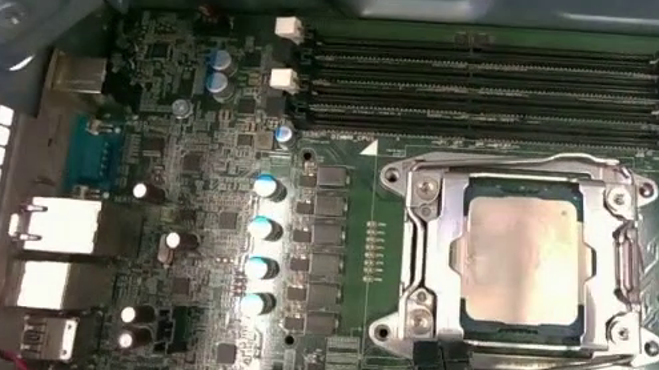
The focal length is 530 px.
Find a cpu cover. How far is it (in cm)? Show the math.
Position in the image: (622, 256)
Edge pixels: (403, 262), (642, 264)
Span in pixels = √((642 - 403)² + (264 - 262)²) = 239 px
Real span ≈ 8.5 cm
Depth = focal length · real span / span in pixels = 530 · 8.5 / 239 = 18.8 cm
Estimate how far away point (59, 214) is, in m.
0.163
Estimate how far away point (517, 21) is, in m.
0.208
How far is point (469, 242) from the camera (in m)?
0.184
